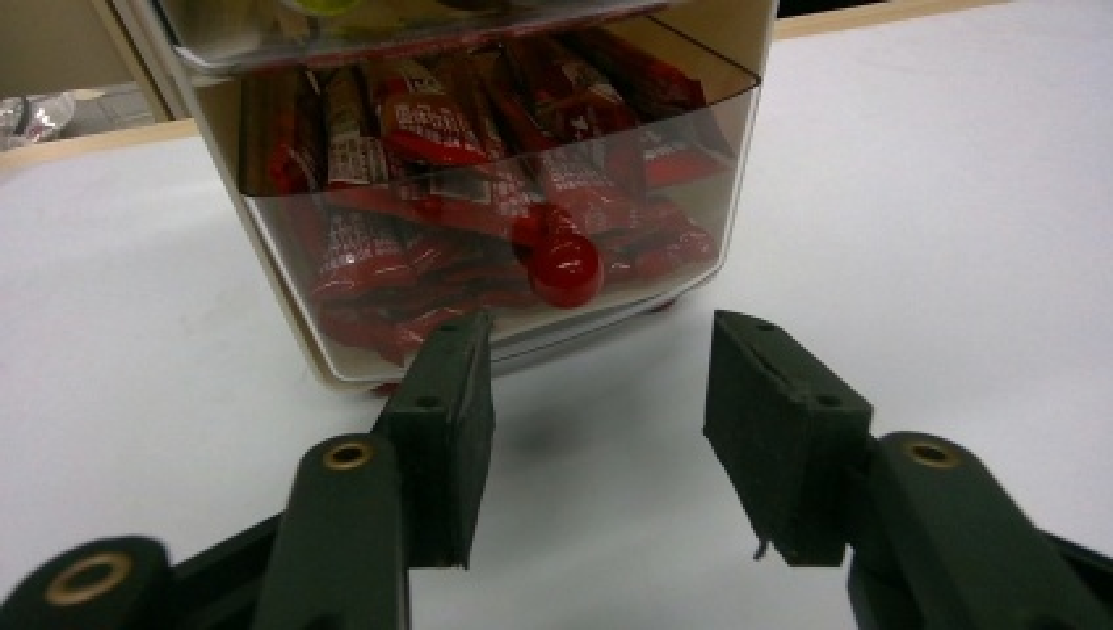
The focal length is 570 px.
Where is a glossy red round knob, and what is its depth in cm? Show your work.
Location: (563, 266)
Endpoints: (529, 278), (581, 235)
Size in pixels = √((581 − 529)² + (278 − 235)²) = 67 px
True size ≈ 1.5 cm
Distance from the camera = focal length × true size ÷ size in pixels = 570 × 1.5 ÷ 67 = 12.8 cm
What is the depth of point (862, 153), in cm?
26.6
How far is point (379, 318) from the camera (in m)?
0.143
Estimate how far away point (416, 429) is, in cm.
7.3
